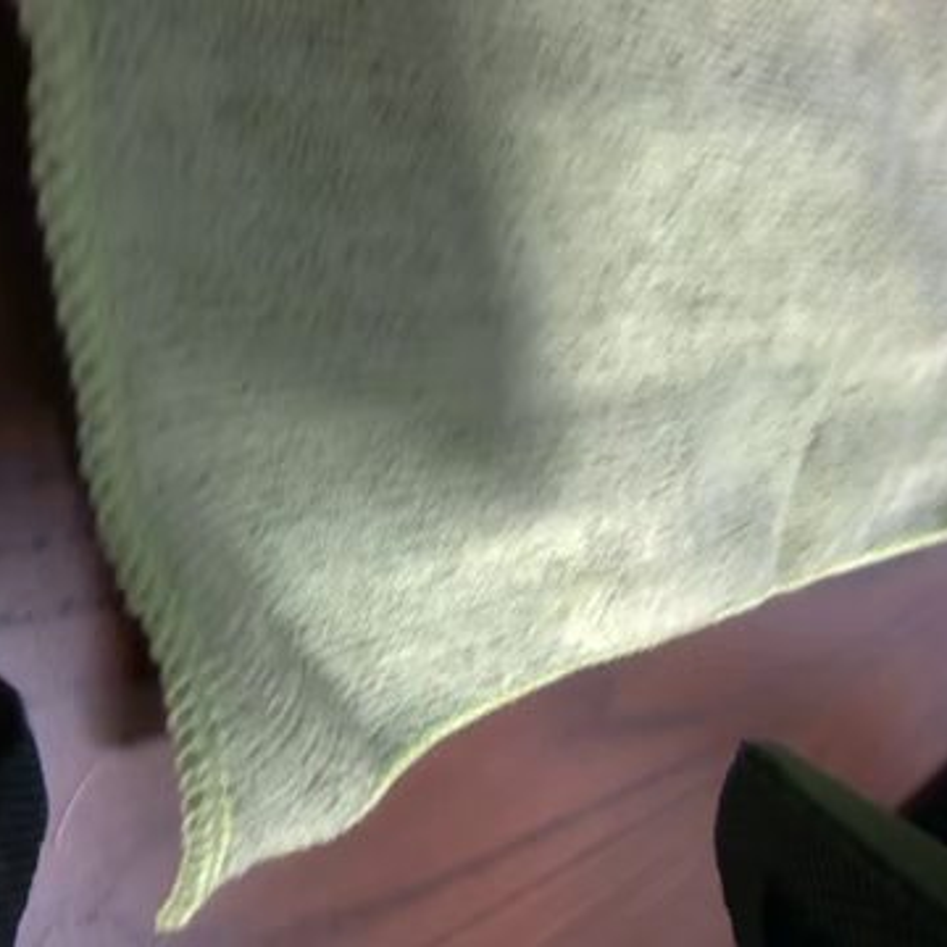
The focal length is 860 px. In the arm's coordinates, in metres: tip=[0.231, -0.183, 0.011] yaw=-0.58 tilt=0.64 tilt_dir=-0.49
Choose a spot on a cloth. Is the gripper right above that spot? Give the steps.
Cloth: at (598, 301)
Spot straight below the gripper: (321, 732)
Error right in the image ~ 0.056 m
Error up in the image ~ 0.044 m
Image right, in the arm's axes = (cos(yaw), sin(yaw)) = (cos(-0.58), sin(-0.58)) = (0.836, -0.548)
Image up, in the arm's axes = (-sin(yaw), cos(yaw)) = (0.548, 0.836)
Move = error right * image right + error up * image up = 0.056 * (0.836, -0.548) + 0.044 * (0.548, 0.836) = (0.071, 0.006) m
Target = tip + move = (0.231, -0.183) + (0.071, 0.006) = (0.302, -0.177) m
Length of the move = sqrt(0.071**2 + 0.006**2) = 0.071 m
Lined up (within 0.02 m)? 0.071 >= 0.02, so no
